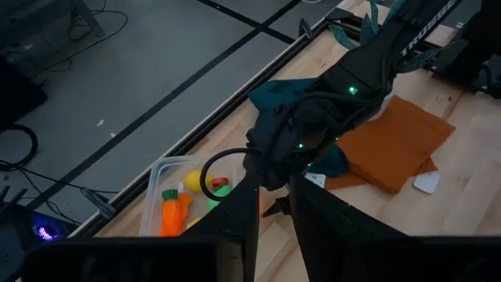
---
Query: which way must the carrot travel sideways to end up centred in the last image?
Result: right
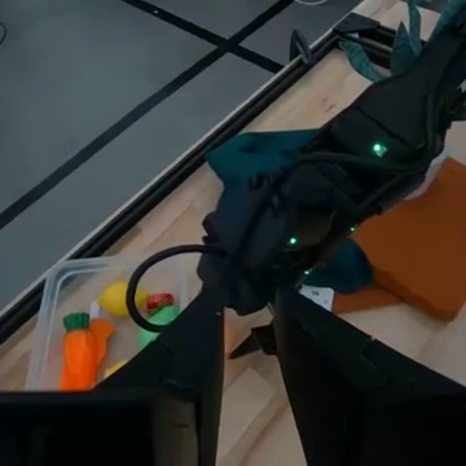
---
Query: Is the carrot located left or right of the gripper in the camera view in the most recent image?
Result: left
